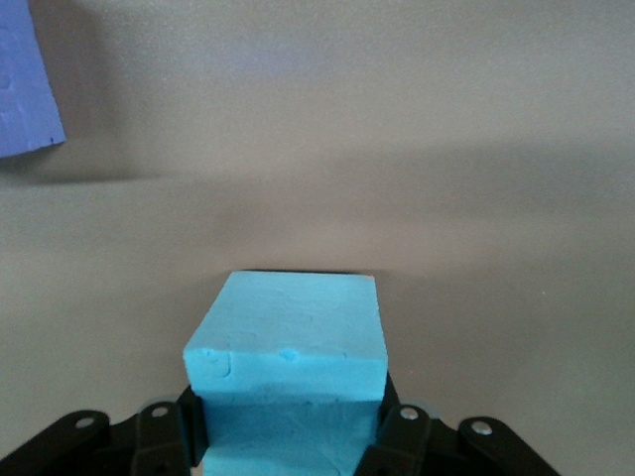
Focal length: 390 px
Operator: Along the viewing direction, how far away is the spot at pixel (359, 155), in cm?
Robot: About 15.4 cm.
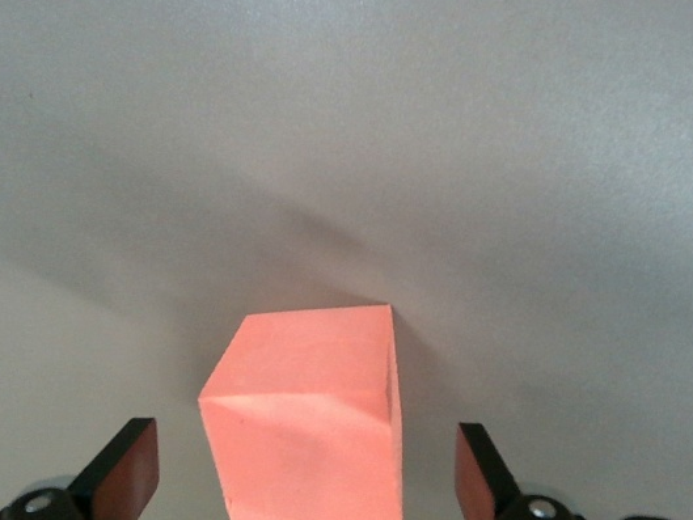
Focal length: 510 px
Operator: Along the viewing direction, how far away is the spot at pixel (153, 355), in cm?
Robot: About 23.0 cm.
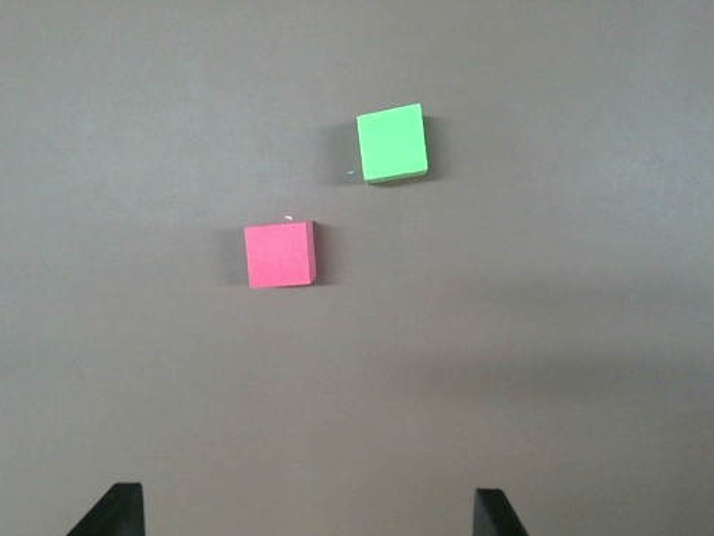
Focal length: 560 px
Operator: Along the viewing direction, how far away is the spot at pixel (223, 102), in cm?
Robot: About 58.4 cm.
